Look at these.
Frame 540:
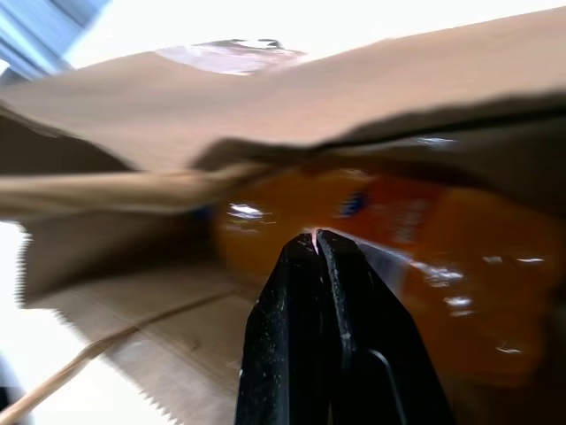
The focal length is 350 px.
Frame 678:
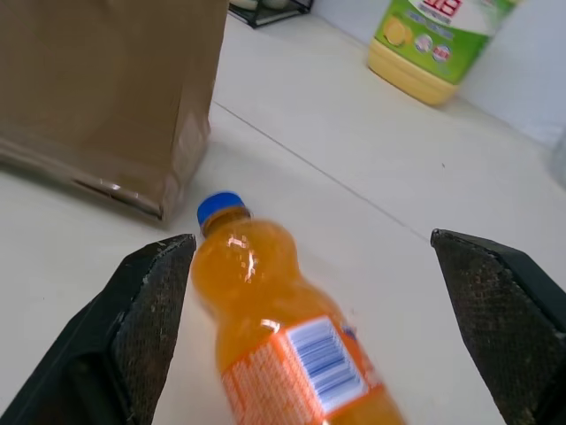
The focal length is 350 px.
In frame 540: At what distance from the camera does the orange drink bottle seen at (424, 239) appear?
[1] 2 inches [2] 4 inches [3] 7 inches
[2]

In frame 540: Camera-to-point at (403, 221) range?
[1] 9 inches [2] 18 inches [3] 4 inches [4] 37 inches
[3]

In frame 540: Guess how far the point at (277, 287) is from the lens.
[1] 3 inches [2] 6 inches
[1]

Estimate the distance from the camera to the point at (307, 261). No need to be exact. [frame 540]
3 inches.

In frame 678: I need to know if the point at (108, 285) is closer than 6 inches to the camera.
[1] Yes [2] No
[1]

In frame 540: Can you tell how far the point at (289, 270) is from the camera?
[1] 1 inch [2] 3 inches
[2]

